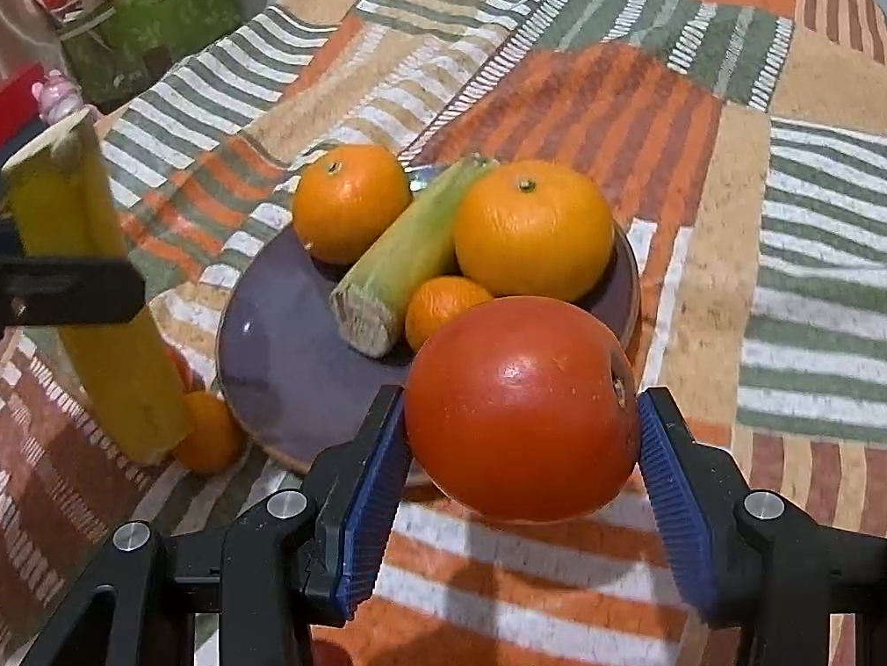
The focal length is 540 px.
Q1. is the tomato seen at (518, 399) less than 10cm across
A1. yep

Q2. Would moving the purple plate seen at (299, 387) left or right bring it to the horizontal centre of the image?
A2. right

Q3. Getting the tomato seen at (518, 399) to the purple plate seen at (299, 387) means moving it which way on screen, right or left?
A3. left

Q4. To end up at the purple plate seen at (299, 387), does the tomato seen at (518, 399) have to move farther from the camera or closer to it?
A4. farther

